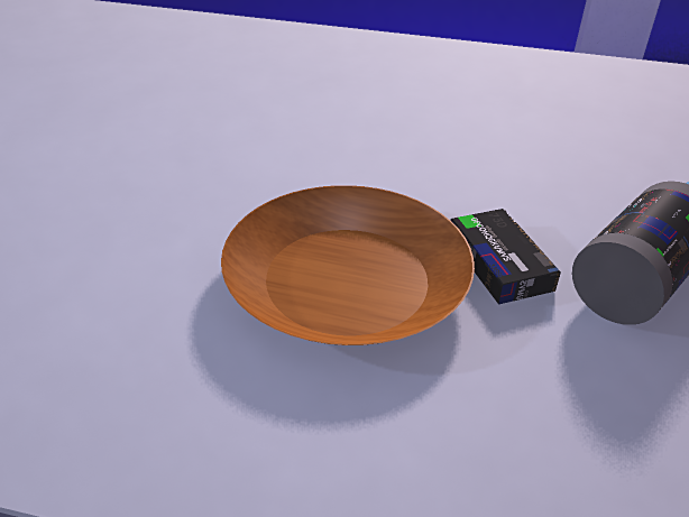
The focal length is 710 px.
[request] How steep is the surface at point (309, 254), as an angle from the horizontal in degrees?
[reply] 0
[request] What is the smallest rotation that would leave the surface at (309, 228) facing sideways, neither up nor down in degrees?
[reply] 57
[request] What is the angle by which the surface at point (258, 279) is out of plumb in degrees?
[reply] 56
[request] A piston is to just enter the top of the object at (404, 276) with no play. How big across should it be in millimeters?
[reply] 191
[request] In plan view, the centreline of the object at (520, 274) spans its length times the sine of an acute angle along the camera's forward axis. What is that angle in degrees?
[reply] 71
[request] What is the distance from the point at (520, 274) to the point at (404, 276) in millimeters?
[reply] 89
